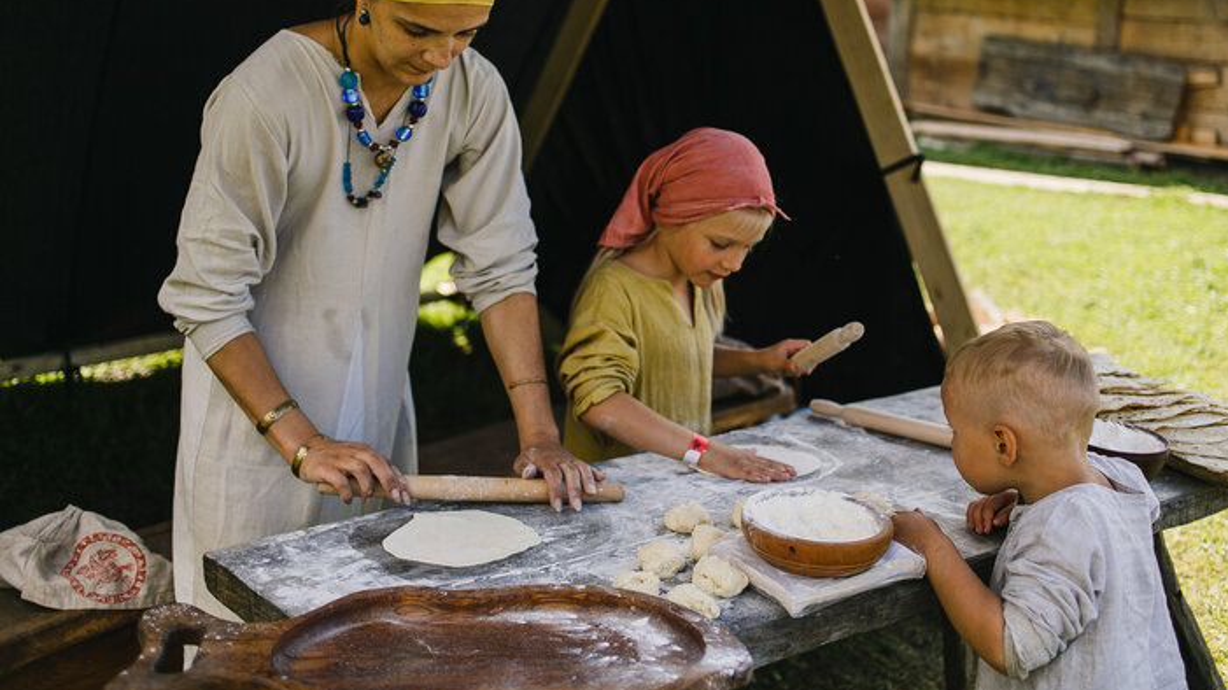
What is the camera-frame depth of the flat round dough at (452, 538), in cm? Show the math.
Edge pixels: (382, 543), (539, 536)
True size parallel to the image plane ≈ 23.9 cm
Size in the image = √((539 − 382)² + (543 − 536)²) = 157 px
Focal length ≈ 1150 px
Depth = focal length × true size / size in the image = 1150 × 23.9 / 157 = 175.1 cm
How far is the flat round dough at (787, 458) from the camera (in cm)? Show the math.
Edge pixels: (755, 446), (818, 471)
True size parallel to the image plane ≈ 12.9 cm
Size in the image = √((818 − 755)² + (471 − 446)²) = 68 px
Depth = focal length × true size / size in the image = 1150 × 12.9 / 68 = 218.2 cm
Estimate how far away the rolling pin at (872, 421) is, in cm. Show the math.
Edge pixels: (809, 405), (952, 439)
True size parallel to the image plane ≈ 30.2 cm
Size in the image = √((952 − 809)² + (439 − 405)²) = 147 px
Depth = focal length × true size / size in the image = 1150 × 30.2 / 147 = 236.3 cm
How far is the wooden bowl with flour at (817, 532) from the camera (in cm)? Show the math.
Edge pixels: (740, 524), (894, 537)
True size parallel to the image plane ≈ 22.4 cm
Size in the image = √((894 − 740)² + (537 − 524)²) = 155 px
Depth = focal length × true size / size in the image = 1150 × 22.4 / 155 = 166.2 cm
